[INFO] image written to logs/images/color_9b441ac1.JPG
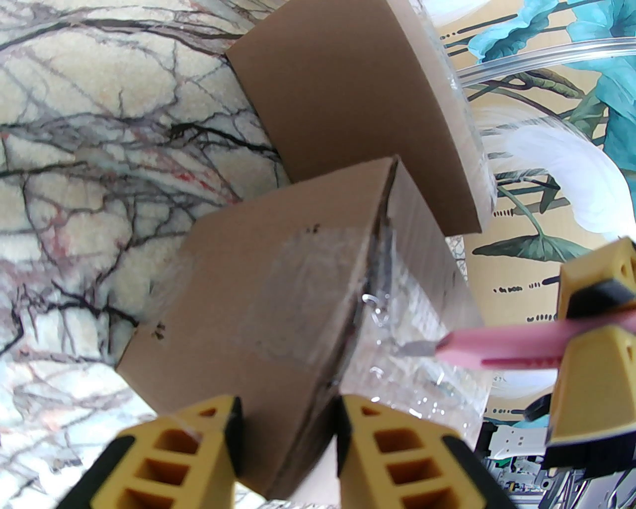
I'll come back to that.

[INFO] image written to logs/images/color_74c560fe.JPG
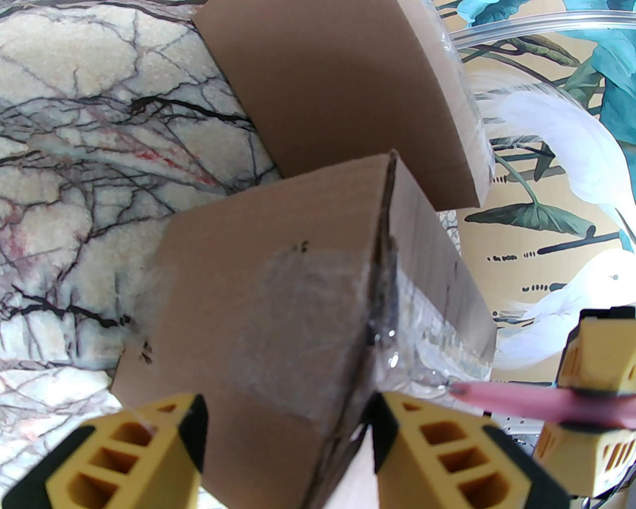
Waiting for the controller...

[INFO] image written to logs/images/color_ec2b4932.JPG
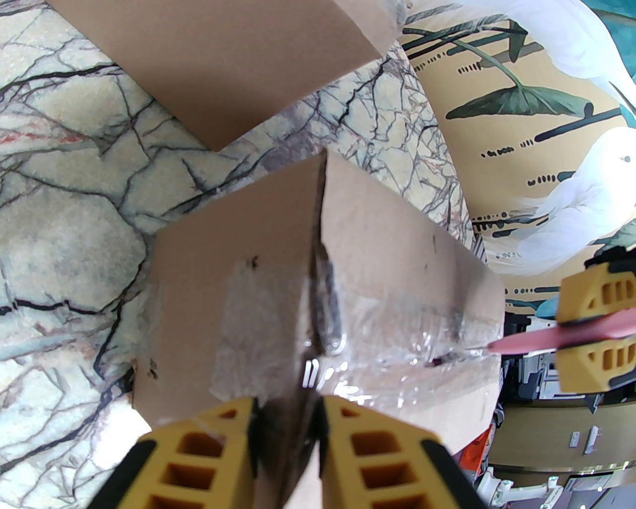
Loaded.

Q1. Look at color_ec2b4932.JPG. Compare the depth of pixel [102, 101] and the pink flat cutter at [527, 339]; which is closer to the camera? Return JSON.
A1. {"estimate": "pink flat cutter at [527, 339]"}

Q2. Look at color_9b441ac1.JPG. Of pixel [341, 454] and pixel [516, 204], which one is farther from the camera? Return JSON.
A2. {"estimate": "pixel [516, 204]"}

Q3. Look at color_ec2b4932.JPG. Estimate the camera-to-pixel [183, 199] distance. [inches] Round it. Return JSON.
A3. {"estimate_in": 9}

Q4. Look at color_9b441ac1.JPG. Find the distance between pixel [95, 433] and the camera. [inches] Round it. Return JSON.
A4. {"estimate_in": 7}

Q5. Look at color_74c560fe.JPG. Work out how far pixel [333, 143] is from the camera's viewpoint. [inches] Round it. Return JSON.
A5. {"estimate_in": 10}

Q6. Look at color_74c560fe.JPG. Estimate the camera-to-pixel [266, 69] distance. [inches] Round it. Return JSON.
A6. {"estimate_in": 9}

